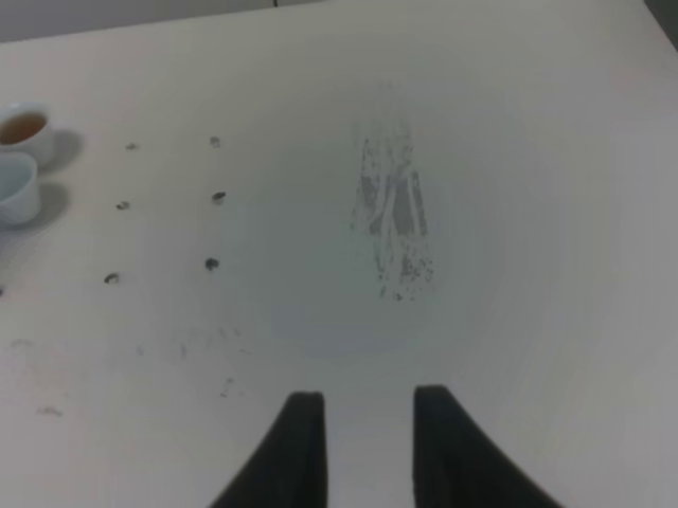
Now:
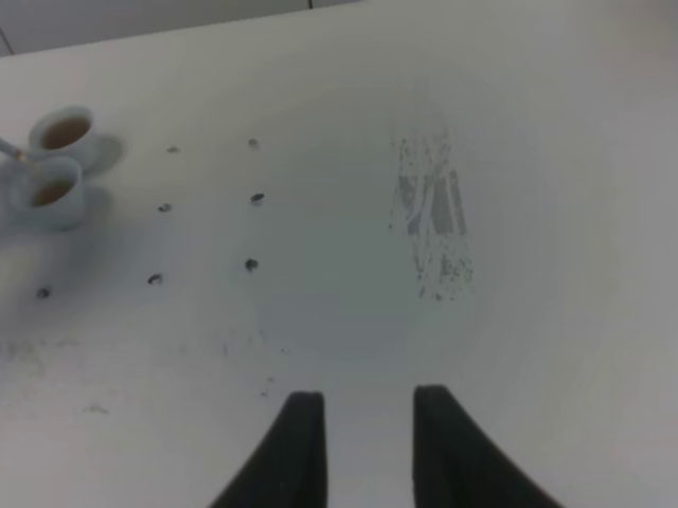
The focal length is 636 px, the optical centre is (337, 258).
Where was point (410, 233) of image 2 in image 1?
[372, 233]
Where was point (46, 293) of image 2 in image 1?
[1, 292]
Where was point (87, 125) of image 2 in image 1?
[43, 121]
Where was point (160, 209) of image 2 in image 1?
[118, 206]
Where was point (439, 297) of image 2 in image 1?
[399, 297]
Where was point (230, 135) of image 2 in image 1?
[191, 133]
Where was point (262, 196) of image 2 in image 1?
[223, 194]
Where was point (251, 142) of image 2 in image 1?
[212, 139]
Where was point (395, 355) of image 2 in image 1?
[355, 354]
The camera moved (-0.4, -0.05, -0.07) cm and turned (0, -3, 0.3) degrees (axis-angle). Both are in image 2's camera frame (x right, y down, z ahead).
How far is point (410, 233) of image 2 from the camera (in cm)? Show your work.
In image 1: (372, 233)
Lens distortion: small
Corrected for the turn = (372, 233) rotated by (0, 3, -0.3) degrees = (405, 233)
Shift in x = 405 - 410 = -5 px, too small to triangulate
Depth: about 47.6 cm
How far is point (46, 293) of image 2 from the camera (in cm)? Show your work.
In image 1: (1, 292)
Lens distortion: small
Corrected for the turn = (1, 292) rotated by (0, 3, -0.3) degrees = (43, 293)
Shift in x = 43 - 46 = -3 px, too small to triangulate
Depth: about 49.6 cm
